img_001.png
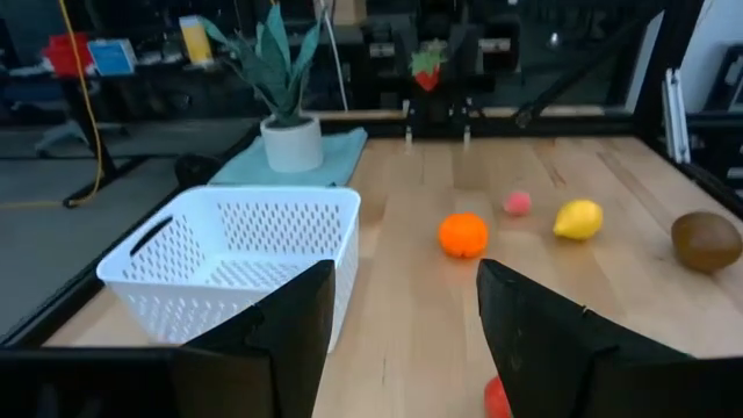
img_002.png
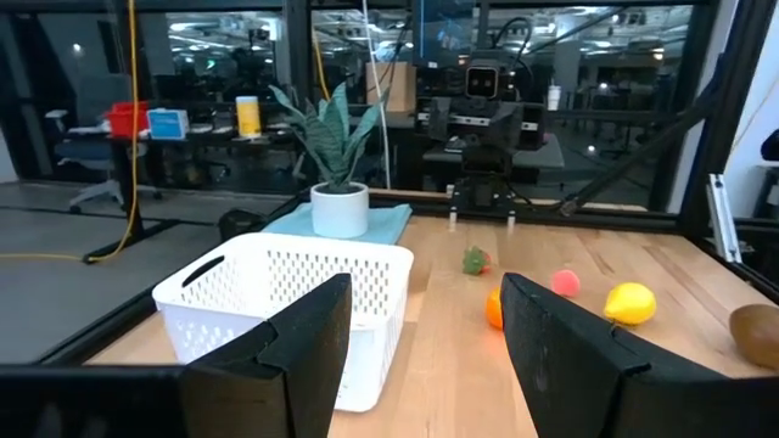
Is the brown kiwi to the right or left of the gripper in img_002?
right
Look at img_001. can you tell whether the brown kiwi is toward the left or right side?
right
